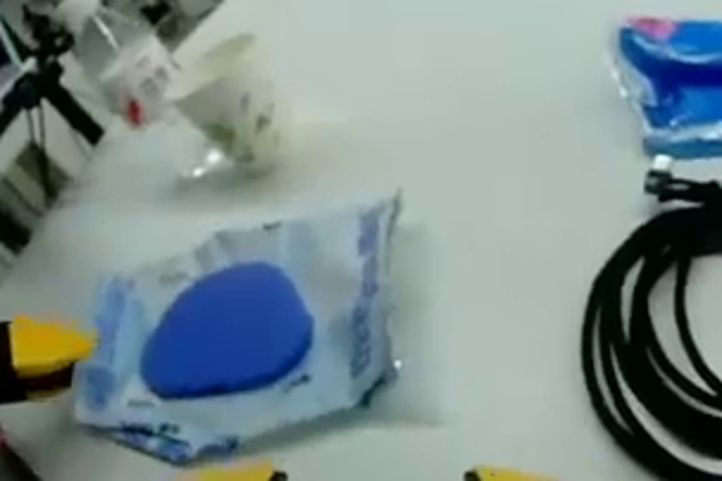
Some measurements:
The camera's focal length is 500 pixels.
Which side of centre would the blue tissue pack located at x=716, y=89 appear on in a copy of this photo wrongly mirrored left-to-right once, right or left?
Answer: left
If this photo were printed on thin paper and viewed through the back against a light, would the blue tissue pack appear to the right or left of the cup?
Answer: left
